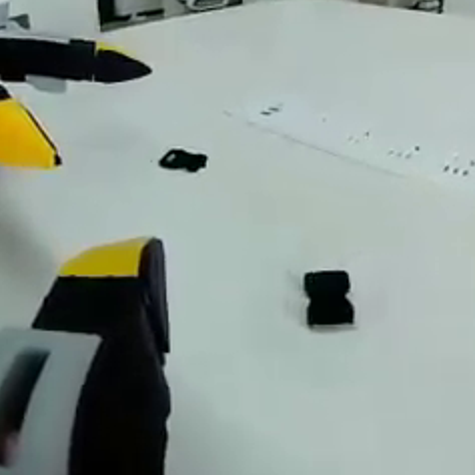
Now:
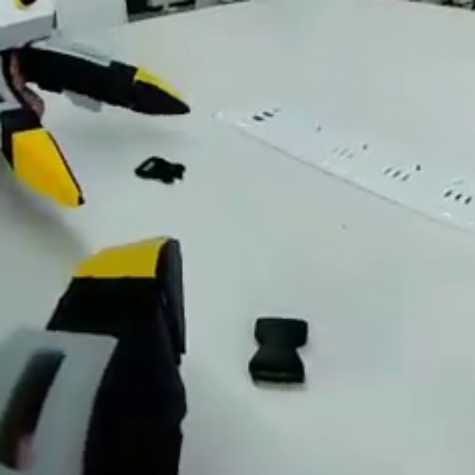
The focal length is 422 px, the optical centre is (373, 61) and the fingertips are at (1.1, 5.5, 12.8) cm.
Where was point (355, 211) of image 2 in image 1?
[370, 185]
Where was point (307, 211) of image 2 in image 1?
[327, 187]
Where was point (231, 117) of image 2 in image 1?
[241, 113]
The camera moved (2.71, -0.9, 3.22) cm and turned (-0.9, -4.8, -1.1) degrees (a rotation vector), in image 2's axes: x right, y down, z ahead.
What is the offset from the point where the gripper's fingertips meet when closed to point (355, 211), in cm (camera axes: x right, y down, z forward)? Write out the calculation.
Match in image 1: (370, 185)
Lens distortion: small
Without the rotation = (370, 185) rotated by (0.9, 4.8, 1.1) degrees = (403, 178)
Parallax in x = 403 - 355 = 48 px
Pixels from centre = 403 - 373 = 30 px
Depth = (focal length * move right - pixels from centre * move ahead) / parallax = (422 * 2.71 - 30 * 3.22) / 48 = (1143.62 - 96.6) / 48 = 1047.02 / 48 = 21.8 cm
Right of the camera: about -0.9 cm
Down from the camera: about 8.1 cm
Offset = (right, down, depth) - fingertips = (-0.9, 8.1, 21.8) - (1.1, 5.5, 12.8) = (-2.0, 2.6, 9.0) cm
Between the fingers? no
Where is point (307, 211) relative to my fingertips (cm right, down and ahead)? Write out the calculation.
Match in image 1: (327, 187)
Lens distortion: small
Without the rotation = (327, 187) rotated by (0.9, 4.8, 1.1) degrees = (360, 179)
Parallax in x = 360 - 307 = 53 px
Pixels from centre = 360 - 373 = -13 px
Depth = (focal length * move right - pixels from centre * move ahead) / parallax = (422 * 2.71 - (-13) * 3.22) / 53 = (1143.62 - (-41.86)) / 53 = 1185.48 / 53 = 22.4 cm
Right of the camera: about -3.7 cm
Down from the camera: about 8.4 cm
Offset = (right, down, depth) - fingertips = (-3.7, 8.4, 22.4) - (1.1, 5.5, 12.8) = (-4.8, 2.9, 9.6) cm
Between the fingers? no
